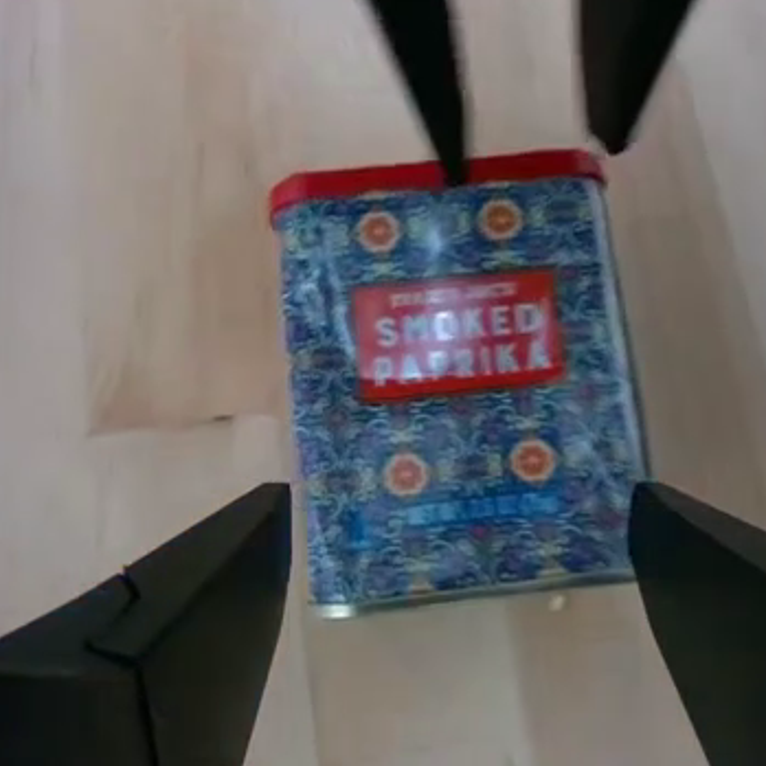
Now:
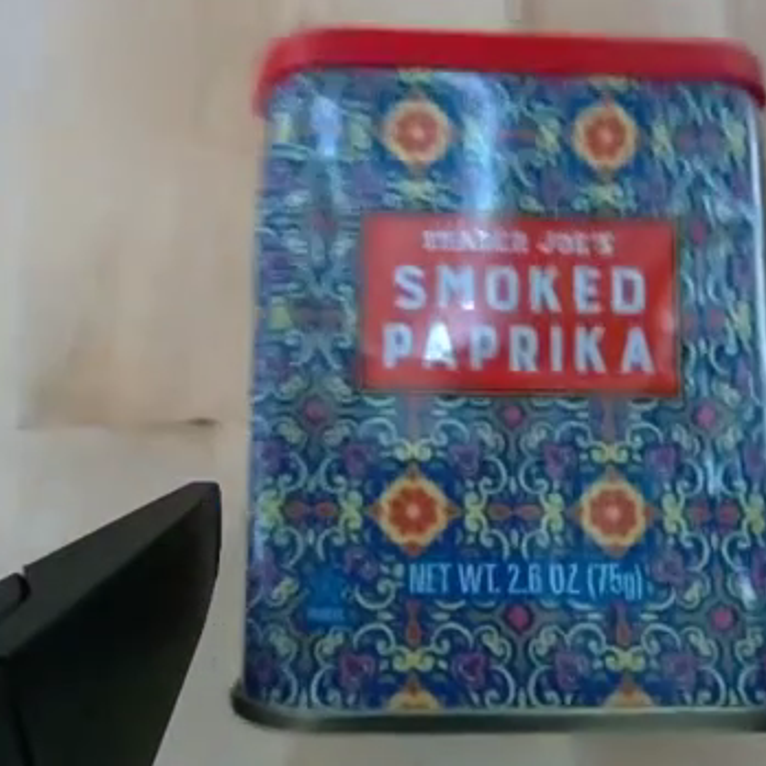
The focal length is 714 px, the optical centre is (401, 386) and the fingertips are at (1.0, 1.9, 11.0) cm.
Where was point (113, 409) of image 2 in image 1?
[156, 414]
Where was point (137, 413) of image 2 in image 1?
[174, 416]
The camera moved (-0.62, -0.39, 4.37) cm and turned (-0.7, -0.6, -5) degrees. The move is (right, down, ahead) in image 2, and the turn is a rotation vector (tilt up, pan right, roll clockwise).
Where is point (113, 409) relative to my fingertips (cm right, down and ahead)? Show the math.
Match in image 1: (156, 414)
Lens distortion: small
Corrected for the turn = (156, 414) rotated by (0.7, 0.6, 5) degrees = (163, 384)
Shift in x = 163 - 113 = 50 px
Pixels from centre = 163 - 401 = -238 px
Depth = (focal length × move right - pixels from centre × move ahead) / shift = (714 × (-0.62) - (-238) × 4.37) / 50 = (-442.68 - (-1040.06)) / 50 = 597.38 / 50 = 11.9 cm
Right of the camera = (x - centre x) × depth / focal length = (113 - 401) × 11.9 / 714 = -4.8 cm
Down from the camera = (y - centre y) × depth / focal length = (409 - 386) × 11.9 / 714 = 0.4 cm
Offset = (right, down, depth) - fingertips = (-4.8, 0.4, 11.9) - (1.0, 1.9, 11.0) = (-5.8, -1.5, 0.9) cm
Between the fingers? no
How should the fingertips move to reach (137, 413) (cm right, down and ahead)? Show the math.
Match in image 1: (174, 416)
Lens distortion: small
Corrected for the turn = (174, 416) rotated by (0.7, 0.6, 5) degrees = (181, 388)
Shift in x = 181 - 137 = 44 px
Pixels from centre = 181 - 401 = -220 px
Depth = (focal length × move right - pixels from centre × move ahead) / shift = (714 × (-0.62) - (-220) × 4.37) / 44 = (-442.68 - (-961.4)) / 44 = 518.72 / 44 = 11.8 cm
Right of the camera = (x - centre x) × depth / focal length = (137 - 401) × 11.8 / 714 = -4.4 cm
Down from the camera = (y - centre y) × depth / focal length = (413 - 386) × 11.8 / 714 = 0.4 cm
Offset = (right, down, depth) - fingertips = (-4.4, 0.4, 11.8) - (1.0, 1.9, 11.0) = (-5.4, -1.5, 0.8) cm
Between the fingers? no
